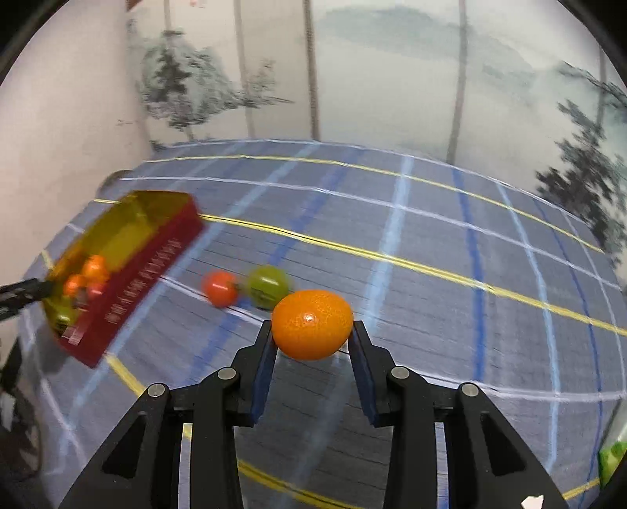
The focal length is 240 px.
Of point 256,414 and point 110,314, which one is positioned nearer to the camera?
point 256,414

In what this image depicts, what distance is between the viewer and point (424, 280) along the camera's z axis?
21.3 cm

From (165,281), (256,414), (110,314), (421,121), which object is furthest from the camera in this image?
(421,121)

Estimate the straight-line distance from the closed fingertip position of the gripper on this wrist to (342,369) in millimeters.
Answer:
54

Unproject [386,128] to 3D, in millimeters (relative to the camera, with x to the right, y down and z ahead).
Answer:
(255, -468, 692)

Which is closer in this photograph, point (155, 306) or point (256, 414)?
point (256, 414)

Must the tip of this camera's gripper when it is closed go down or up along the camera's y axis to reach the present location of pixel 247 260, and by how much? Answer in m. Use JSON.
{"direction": "up", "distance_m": 0.042}

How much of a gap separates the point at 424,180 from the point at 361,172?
0.365 ft

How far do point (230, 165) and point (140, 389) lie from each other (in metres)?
0.426

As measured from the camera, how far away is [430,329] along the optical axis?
6.98 inches

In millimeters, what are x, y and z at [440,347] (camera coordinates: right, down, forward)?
(103, 65, 164)

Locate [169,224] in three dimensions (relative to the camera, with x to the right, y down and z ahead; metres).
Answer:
(-0.156, -0.045, 0.229)

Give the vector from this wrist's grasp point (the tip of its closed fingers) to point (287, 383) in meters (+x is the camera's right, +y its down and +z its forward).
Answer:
(-0.018, 0.047, 0.027)

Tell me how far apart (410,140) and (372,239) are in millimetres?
644

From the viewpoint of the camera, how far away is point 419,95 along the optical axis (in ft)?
1.831

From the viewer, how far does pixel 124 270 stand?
182 millimetres

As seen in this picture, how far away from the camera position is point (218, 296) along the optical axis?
190mm

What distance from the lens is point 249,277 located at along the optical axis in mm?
189

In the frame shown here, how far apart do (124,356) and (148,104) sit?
71.81 inches

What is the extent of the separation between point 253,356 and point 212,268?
0.175 metres

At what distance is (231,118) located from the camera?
3.519ft

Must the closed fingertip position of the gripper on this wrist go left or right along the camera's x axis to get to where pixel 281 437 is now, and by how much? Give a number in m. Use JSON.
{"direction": "left", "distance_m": 0.020}

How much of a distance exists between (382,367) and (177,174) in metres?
0.549

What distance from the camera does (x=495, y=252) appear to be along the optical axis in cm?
23.3

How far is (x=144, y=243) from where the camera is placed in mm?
202

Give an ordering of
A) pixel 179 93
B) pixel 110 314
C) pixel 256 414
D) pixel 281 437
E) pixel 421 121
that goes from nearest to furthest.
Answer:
pixel 256 414 < pixel 281 437 < pixel 110 314 < pixel 421 121 < pixel 179 93

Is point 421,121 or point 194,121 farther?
point 194,121
